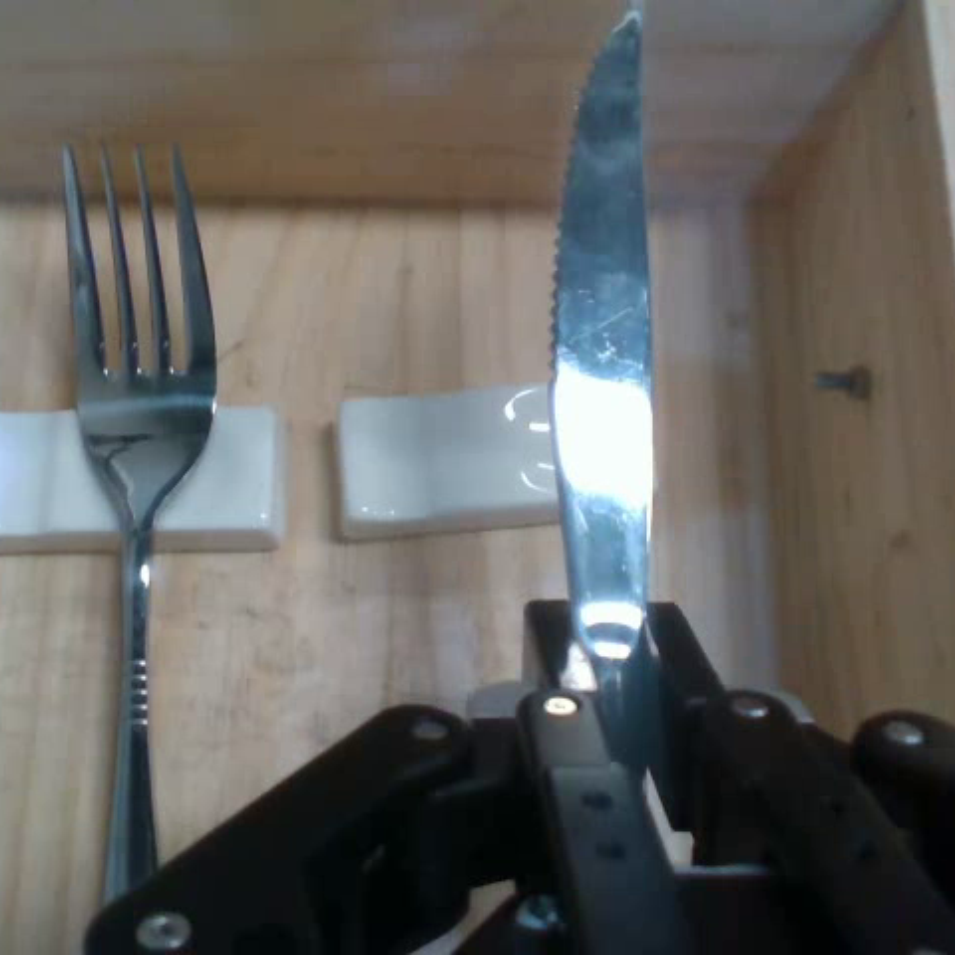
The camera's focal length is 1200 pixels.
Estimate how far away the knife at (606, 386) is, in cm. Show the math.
Physical span ~ 1.4 cm
Opposite edges: (552, 387), (651, 386)
Span in the image = sqrt((651 - 552)**2 + (387 - 386)**2) = 99 px
Depth = focal length * physical span / span in the image = 1200 * 1.4 / 99 = 17.0 cm
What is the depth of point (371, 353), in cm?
30.9
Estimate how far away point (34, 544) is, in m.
0.287
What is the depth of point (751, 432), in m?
0.298
